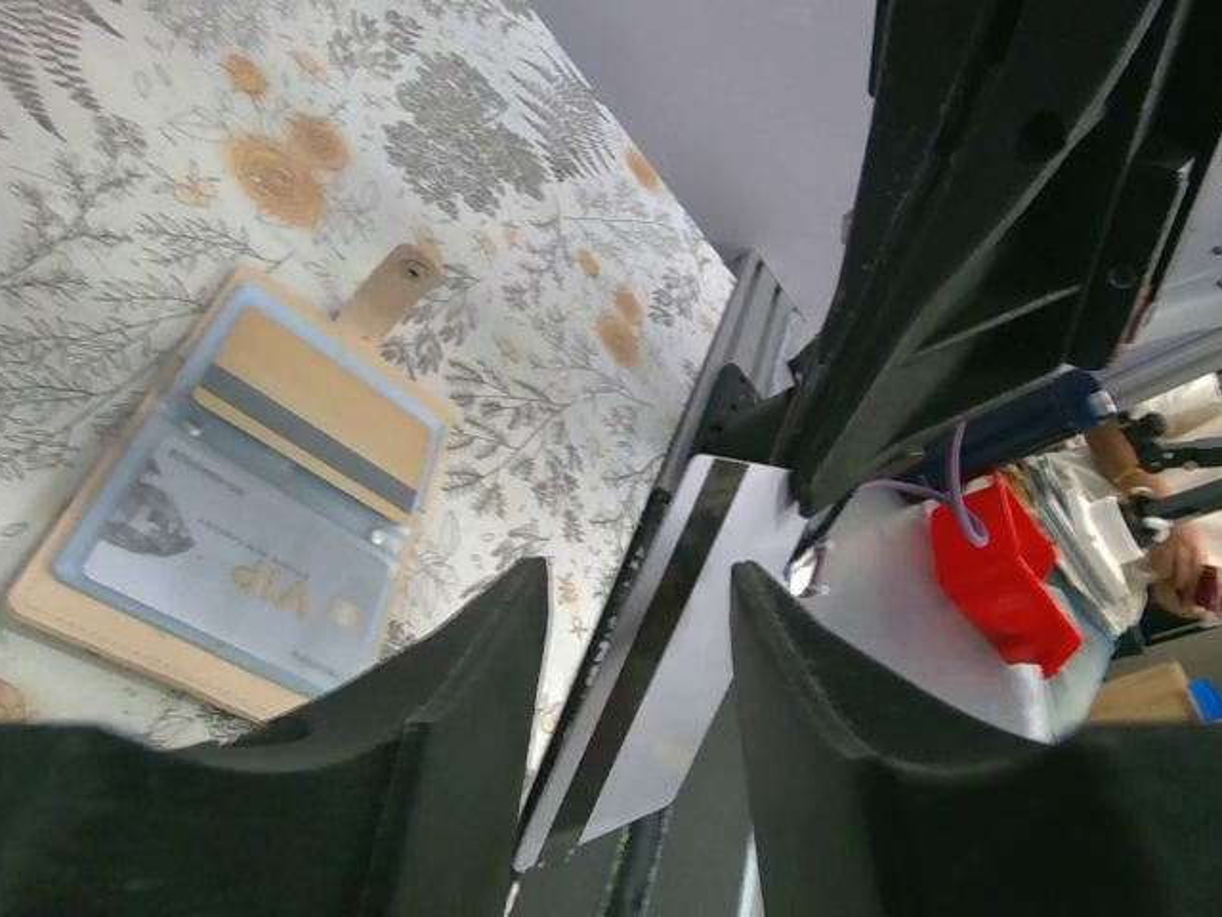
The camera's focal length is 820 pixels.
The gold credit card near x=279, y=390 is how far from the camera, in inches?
Around 11.4 in.
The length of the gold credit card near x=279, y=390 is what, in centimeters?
Around 8.4 cm.
